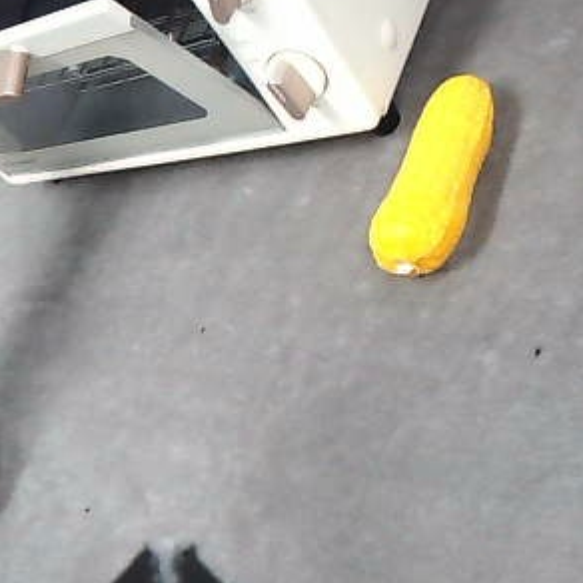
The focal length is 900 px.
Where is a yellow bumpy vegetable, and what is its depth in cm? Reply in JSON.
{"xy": [418, 226], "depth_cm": 46.0}
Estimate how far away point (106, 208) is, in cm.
70.6
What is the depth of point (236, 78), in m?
0.55
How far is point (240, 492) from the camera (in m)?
0.49
